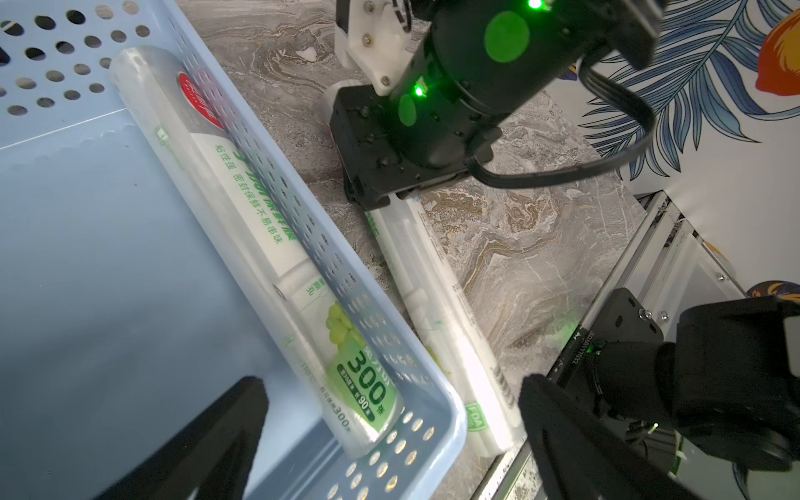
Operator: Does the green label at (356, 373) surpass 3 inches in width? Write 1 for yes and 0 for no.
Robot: 0
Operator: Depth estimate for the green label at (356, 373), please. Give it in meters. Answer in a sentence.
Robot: From the viewpoint of this photo, the green label at (356, 373) is 0.181 meters away.
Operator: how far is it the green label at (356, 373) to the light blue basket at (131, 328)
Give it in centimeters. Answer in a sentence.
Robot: Measured in 3D, the distance from the green label at (356, 373) to the light blue basket at (131, 328) is 15.0 centimeters.
